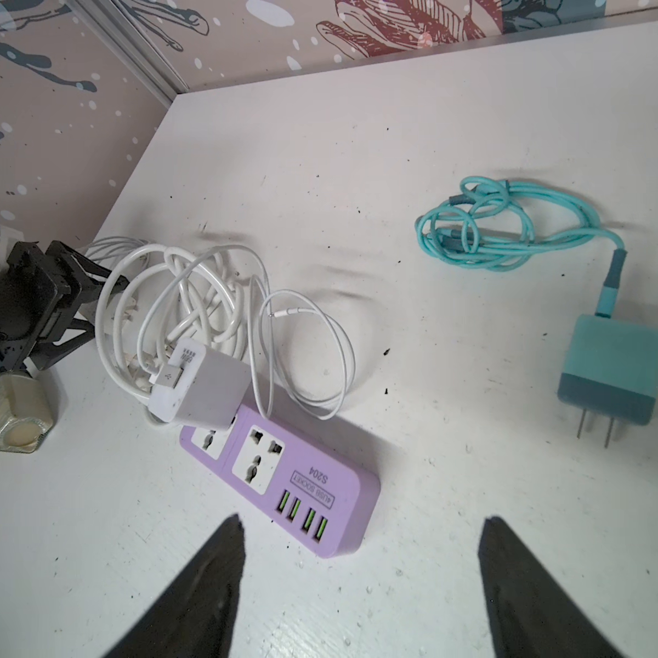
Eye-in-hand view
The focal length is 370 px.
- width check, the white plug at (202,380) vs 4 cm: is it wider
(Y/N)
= Y
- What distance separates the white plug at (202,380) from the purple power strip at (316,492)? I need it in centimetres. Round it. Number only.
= 10
